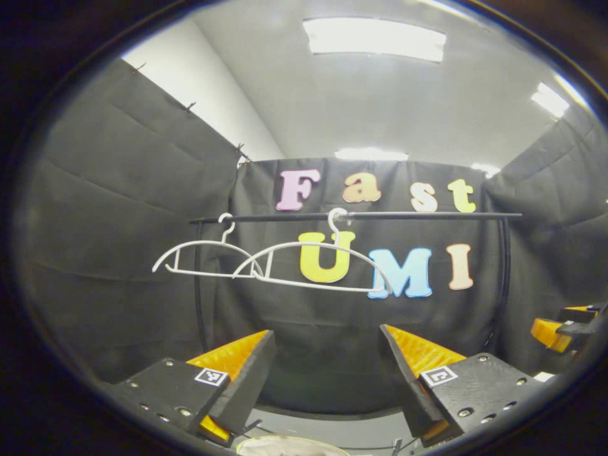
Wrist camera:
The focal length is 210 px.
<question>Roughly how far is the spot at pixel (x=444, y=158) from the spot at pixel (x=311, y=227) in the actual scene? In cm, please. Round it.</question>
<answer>approx. 285 cm</answer>
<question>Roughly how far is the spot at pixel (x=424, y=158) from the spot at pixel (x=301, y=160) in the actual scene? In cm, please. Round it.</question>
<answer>approx. 243 cm</answer>
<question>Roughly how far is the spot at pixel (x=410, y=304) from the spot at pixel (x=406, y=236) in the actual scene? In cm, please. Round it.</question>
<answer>approx. 41 cm</answer>
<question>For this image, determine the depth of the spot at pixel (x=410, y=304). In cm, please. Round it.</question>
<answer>approx. 86 cm</answer>
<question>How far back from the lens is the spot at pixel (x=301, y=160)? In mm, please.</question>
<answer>approx. 1352 mm</answer>
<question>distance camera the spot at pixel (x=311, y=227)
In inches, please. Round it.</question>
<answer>approx. 46 in</answer>
